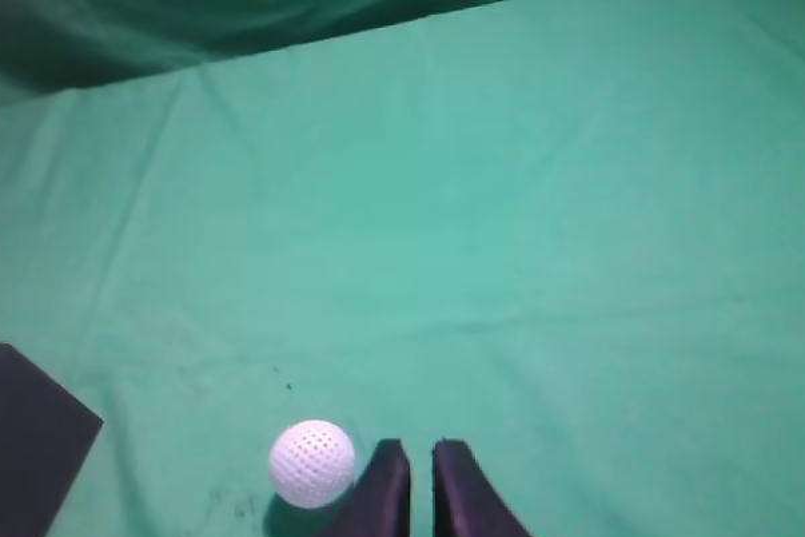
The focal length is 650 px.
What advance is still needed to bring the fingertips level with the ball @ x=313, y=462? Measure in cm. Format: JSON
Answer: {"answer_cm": 13.5}
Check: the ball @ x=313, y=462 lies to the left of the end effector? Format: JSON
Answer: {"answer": true}
